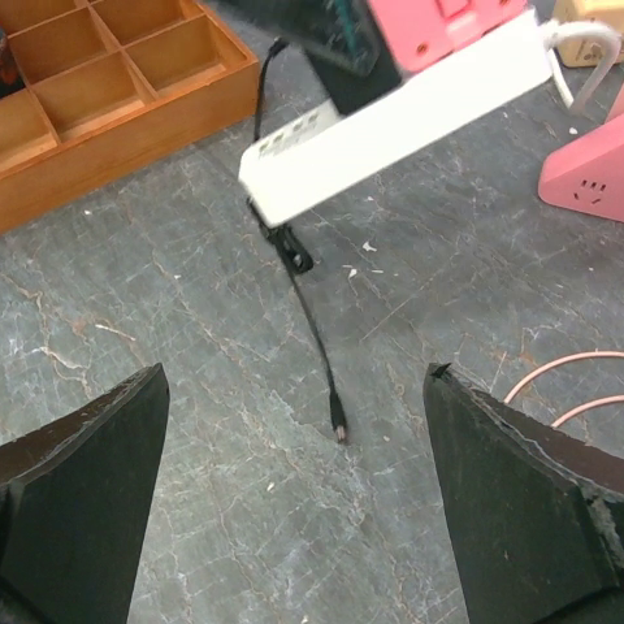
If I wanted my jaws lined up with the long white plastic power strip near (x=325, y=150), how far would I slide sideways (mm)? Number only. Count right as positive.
13
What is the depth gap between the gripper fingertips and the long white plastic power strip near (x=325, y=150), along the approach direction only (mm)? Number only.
157
